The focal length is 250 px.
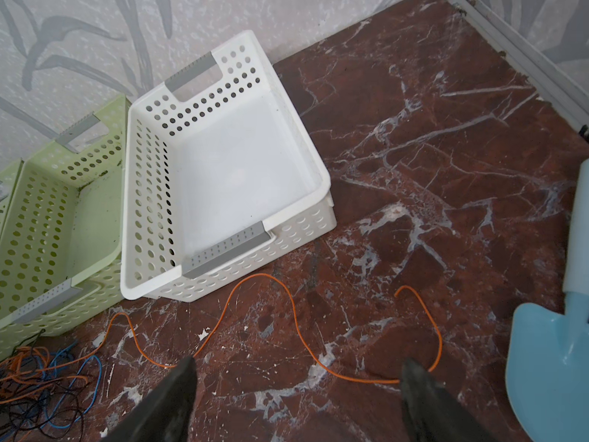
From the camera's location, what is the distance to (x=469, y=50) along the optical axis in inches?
12.48

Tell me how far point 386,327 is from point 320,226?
0.344ft

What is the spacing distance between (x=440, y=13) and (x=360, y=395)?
46.2 cm

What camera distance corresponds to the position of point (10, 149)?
54.7 cm

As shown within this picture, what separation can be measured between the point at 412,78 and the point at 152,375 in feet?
1.492

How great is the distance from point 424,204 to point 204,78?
0.346m

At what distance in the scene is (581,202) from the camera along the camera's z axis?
0.643ft

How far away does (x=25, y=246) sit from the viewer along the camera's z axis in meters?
0.370

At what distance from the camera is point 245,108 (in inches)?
16.33

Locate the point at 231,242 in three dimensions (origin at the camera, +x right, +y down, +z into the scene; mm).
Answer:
(-53, 17, 214)

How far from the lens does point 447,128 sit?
0.932ft

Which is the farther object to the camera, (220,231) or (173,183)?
(173,183)

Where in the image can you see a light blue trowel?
(577,367)

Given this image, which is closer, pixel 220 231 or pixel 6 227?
pixel 220 231

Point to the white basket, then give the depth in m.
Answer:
[326, 197], 0.221 m

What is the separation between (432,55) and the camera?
0.335m

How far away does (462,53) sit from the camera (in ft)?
1.046

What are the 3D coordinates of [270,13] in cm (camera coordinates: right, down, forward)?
(-4.0, -32.4, 42.9)

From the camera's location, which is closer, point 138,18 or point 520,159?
point 520,159
